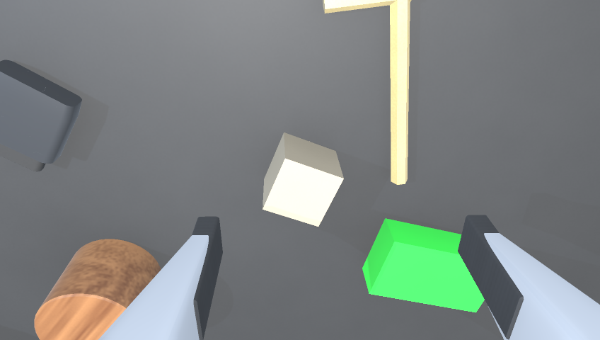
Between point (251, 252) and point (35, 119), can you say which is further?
point (251, 252)

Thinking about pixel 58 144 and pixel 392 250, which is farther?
pixel 392 250

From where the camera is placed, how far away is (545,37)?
0.152 meters

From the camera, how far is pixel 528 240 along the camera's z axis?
198 millimetres

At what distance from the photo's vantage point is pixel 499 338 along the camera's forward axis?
0.232 meters

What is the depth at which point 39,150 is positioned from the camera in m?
0.151

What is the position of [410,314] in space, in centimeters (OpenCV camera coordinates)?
(5.9, 7.7, 21.9)

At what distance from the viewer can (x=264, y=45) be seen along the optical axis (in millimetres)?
148

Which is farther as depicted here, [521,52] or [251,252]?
[251,252]

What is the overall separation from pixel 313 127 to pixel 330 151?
0.012m

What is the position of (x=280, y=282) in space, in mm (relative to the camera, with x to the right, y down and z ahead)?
(-10, 56, 203)

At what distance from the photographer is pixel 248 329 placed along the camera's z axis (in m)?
0.218

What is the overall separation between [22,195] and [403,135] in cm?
16.0

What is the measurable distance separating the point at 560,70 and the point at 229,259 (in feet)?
0.527

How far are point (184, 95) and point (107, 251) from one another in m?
0.078

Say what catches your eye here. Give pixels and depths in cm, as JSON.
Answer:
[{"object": "plug", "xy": [34, 117], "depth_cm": 14.5}, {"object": "cylinder", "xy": [95, 290], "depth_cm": 15.8}, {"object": "block", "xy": [420, 267], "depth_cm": 17.8}, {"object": "hex key", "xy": [396, 75], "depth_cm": 15.0}, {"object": "cube", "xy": [301, 180], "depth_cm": 14.9}]

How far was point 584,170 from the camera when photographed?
0.181 m

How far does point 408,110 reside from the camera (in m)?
0.163
